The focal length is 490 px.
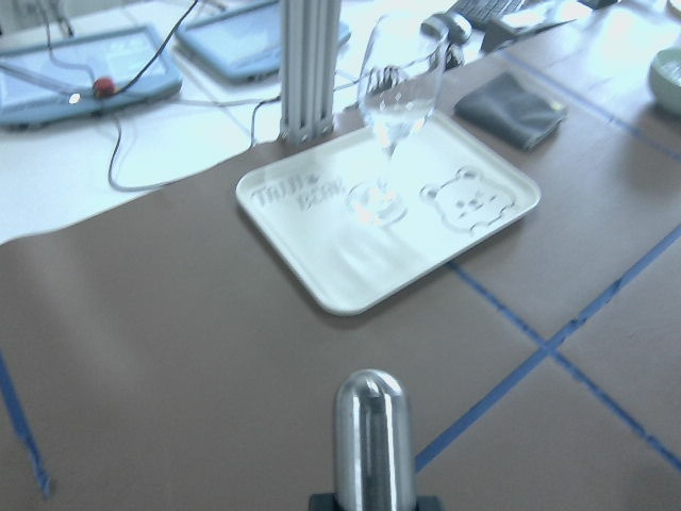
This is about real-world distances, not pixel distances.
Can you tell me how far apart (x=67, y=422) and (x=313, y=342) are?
20.6 centimetres

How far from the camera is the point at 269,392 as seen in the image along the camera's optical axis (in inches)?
16.35

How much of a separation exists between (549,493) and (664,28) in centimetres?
96.1

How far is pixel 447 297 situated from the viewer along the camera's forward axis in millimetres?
494

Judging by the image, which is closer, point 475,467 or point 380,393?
point 380,393

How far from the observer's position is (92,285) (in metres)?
0.473

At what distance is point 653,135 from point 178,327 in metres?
0.690

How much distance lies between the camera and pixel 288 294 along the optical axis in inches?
19.00

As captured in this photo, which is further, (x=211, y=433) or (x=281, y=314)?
(x=281, y=314)

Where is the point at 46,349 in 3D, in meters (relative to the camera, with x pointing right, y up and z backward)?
(-0.254, -0.079, -0.426)

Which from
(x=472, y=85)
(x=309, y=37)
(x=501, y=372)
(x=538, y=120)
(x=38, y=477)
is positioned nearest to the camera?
(x=38, y=477)

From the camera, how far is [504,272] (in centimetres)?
52.1

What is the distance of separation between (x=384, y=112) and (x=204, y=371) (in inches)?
11.06

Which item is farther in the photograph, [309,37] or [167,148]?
[167,148]

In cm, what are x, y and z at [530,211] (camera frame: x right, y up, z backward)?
(22.4, 5.6, -58.7)

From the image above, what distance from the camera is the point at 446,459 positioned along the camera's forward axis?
1.277 ft

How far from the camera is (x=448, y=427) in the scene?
406 mm

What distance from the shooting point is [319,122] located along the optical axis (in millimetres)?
630

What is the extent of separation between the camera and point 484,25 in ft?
3.517

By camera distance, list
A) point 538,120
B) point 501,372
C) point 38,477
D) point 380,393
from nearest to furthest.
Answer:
point 380,393
point 38,477
point 501,372
point 538,120

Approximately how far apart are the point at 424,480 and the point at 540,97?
56.9 cm

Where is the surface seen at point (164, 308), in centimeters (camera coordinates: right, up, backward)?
(-16.5, -4.6, -46.2)

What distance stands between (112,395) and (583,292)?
457 mm
